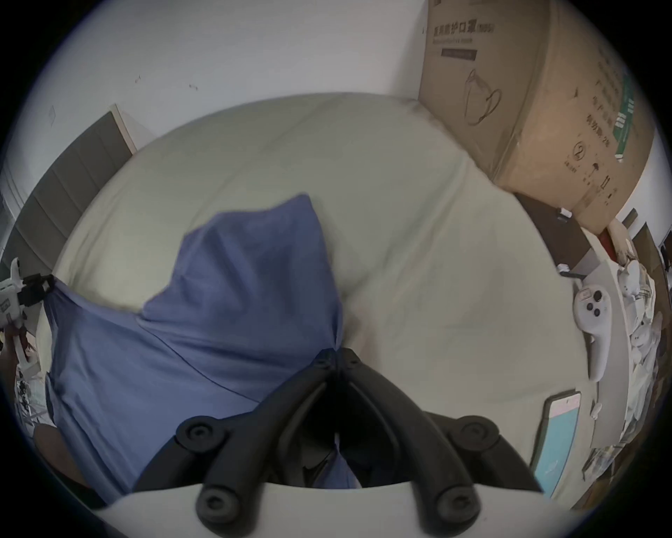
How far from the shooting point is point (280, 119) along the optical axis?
0.364 metres

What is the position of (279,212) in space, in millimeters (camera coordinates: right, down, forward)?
(-55, -55, 182)

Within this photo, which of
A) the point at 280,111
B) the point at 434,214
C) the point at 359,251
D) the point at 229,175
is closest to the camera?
the point at 359,251

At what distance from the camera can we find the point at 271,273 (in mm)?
152

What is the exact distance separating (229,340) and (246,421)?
0.296 feet

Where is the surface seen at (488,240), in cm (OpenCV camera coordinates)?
(16.4, -3.1, 17.1)

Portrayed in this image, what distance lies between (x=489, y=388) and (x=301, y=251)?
18.7cm

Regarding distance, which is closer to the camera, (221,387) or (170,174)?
(221,387)

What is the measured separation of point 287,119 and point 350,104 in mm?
198

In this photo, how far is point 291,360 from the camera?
0.402ft

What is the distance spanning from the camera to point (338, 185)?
8.30 inches

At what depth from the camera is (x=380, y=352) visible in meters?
0.123

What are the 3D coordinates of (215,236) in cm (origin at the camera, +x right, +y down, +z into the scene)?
(-11.6, -3.2, 16.8)

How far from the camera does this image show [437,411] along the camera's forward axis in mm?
100

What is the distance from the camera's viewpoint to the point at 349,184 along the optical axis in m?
0.211

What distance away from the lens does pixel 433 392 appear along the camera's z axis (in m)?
0.107

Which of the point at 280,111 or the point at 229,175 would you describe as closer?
the point at 229,175

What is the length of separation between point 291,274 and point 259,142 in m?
0.290

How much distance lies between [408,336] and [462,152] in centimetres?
36.0

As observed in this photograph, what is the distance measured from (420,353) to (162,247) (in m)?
0.280

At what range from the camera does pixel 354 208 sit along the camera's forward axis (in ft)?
0.622

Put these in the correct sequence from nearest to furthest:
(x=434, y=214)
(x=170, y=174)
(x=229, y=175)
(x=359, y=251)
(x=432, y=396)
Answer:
1. (x=432, y=396)
2. (x=359, y=251)
3. (x=434, y=214)
4. (x=229, y=175)
5. (x=170, y=174)

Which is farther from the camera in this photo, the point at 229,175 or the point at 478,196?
the point at 229,175
